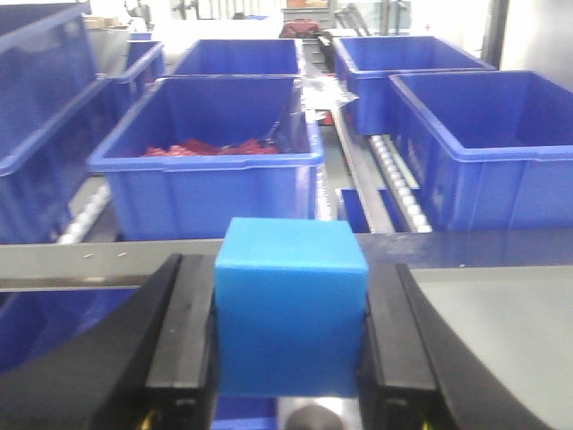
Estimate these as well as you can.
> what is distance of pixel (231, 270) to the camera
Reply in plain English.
About 9.6 cm from the camera.
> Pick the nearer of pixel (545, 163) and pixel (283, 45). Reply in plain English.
Pixel (545, 163) is closer to the camera.
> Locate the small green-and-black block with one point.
This photo doesn't show any small green-and-black block.
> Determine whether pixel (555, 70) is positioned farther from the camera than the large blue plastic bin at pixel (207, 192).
Yes.
